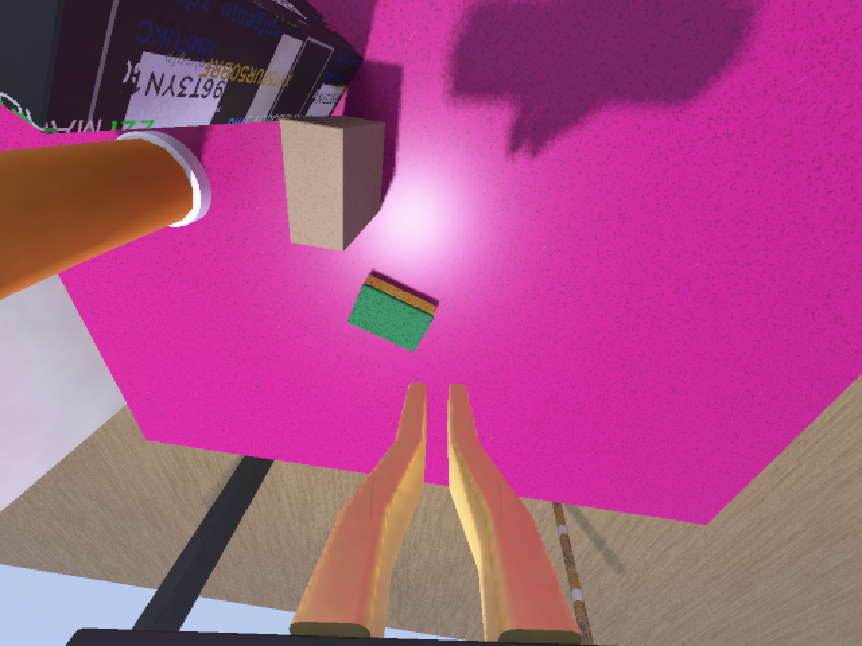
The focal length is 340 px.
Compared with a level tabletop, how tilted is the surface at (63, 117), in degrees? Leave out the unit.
90

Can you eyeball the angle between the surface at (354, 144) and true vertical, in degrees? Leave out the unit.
0

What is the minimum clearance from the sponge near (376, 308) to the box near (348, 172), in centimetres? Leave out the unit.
7.4

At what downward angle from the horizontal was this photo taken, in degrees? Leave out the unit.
58

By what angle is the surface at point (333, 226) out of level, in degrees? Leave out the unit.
0

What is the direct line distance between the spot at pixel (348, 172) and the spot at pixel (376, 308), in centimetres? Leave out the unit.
17.5

